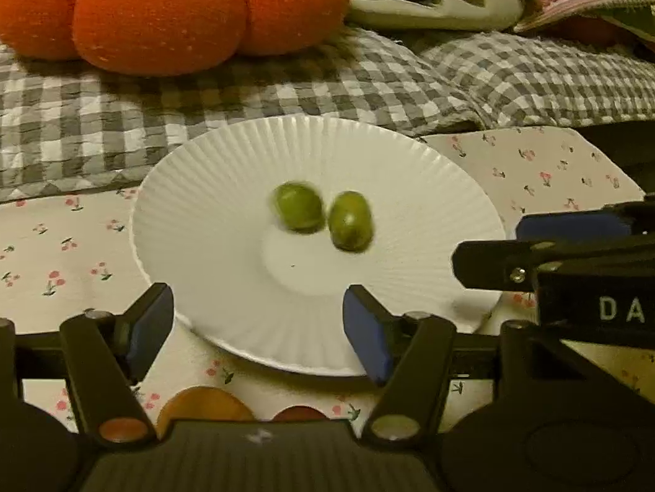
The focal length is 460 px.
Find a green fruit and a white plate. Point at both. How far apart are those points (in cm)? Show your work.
Green fruit: pixel (352, 228), depth ≈ 26.9 cm
White plate: pixel (263, 290), depth ≈ 24.4 cm
Gap in the image plane ≈ 6.1 cm
Depth gap = 26.9 - 24.4 = 2.5 cm
Straight-line distance = √(gap in the image plane² + depth gap²) = √(6.1² + 2.5²) = 6.6 cm
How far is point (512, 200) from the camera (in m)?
0.329
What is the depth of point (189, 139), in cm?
32.9
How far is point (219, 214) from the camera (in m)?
0.280
